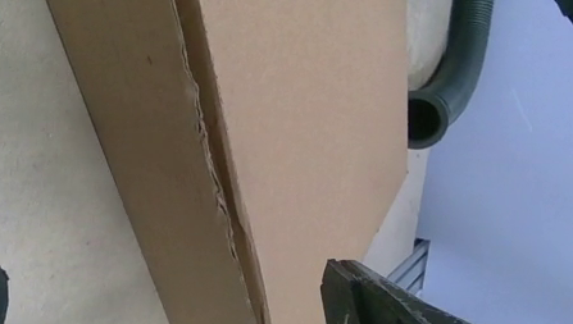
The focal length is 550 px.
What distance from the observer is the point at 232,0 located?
15.9 centimetres

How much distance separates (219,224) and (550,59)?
66.3cm

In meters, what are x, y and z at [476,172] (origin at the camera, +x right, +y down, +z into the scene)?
(0.247, 0.014, 0.781)

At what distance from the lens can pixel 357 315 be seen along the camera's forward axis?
0.135 m

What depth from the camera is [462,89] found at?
2.117 ft

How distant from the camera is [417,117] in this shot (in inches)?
21.22

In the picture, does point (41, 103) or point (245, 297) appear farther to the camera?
point (245, 297)

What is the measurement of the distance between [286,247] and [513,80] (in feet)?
2.023

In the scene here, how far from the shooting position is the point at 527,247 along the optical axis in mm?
763

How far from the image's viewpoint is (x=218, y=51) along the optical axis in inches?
6.15

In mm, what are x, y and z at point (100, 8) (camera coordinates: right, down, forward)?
(-55, -46, 159)

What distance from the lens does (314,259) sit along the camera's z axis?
0.831 feet

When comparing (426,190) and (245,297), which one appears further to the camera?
(426,190)

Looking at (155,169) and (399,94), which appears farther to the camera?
(399,94)

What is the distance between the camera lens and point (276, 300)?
0.729 feet

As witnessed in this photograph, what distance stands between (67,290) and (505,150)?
0.674m

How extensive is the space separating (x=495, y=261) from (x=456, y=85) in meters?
0.275

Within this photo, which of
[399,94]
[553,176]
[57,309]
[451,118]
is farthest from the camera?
[553,176]

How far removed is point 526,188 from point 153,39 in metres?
0.695

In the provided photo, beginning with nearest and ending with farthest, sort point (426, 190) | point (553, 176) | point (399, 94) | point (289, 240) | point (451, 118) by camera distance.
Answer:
point (289, 240), point (399, 94), point (451, 118), point (553, 176), point (426, 190)

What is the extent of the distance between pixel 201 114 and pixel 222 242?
1.99 inches

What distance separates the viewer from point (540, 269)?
759 millimetres

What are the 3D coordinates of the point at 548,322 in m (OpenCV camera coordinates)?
(0.331, 0.207, 0.761)
